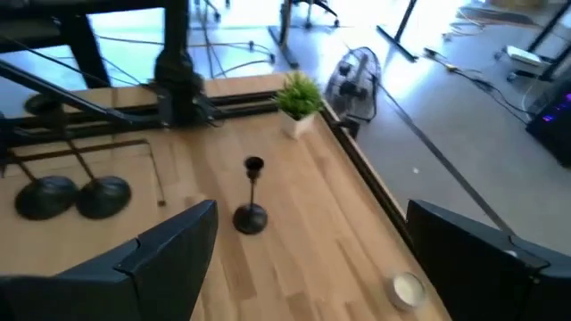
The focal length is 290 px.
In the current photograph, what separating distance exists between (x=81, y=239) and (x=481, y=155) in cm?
254.8

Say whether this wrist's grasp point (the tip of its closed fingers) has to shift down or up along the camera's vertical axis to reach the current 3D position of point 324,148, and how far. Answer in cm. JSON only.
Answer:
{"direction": "up", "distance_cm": 4.9}

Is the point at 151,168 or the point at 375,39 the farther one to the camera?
the point at 375,39

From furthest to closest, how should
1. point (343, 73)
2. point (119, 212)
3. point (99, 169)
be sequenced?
1. point (343, 73)
2. point (99, 169)
3. point (119, 212)

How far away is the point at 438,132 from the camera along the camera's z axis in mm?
2332

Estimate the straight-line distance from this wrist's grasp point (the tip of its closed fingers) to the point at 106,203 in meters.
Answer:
0.384

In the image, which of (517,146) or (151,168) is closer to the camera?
(151,168)

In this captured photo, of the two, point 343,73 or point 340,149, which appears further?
point 343,73

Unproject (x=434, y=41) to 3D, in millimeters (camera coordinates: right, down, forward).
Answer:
(1748, -1444, 3485)

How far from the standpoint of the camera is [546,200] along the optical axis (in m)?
2.011

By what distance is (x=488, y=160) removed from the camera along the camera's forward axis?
219.2cm

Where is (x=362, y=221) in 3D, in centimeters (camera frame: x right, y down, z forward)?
(15.4, 13.3, 62.4)

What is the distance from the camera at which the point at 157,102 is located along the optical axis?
0.767 metres

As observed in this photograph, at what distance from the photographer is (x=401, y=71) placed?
2.901 m

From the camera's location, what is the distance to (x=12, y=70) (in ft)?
1.679

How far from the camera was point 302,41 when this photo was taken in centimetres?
298.7

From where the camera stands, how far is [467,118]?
8.307 feet

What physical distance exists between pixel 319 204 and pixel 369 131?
1.677 m

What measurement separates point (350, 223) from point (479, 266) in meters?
0.562

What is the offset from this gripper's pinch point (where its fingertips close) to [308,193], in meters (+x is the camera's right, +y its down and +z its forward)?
(0.028, 0.056, 0.544)

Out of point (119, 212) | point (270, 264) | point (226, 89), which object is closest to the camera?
point (119, 212)

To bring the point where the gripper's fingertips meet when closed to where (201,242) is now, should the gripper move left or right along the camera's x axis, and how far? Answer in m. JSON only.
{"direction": "left", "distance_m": 0.038}

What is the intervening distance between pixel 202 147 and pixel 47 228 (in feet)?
1.205

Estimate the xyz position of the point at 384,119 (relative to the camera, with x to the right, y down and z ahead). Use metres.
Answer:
(0.757, -0.324, 2.329)

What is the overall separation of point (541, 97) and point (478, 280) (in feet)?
11.578

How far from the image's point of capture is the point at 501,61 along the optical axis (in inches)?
132.56

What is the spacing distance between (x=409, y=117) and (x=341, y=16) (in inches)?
73.15
